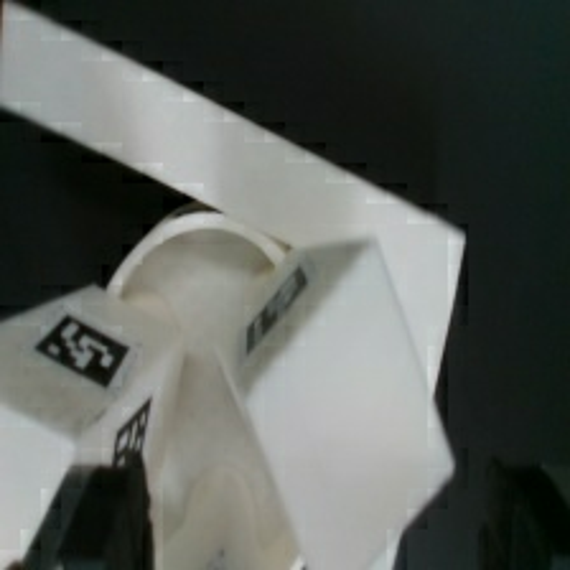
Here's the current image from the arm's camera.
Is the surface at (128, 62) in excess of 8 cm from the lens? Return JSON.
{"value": true}
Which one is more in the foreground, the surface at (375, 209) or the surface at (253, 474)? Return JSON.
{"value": "surface at (375, 209)"}
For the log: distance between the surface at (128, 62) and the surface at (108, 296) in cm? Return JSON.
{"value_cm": 4.7}
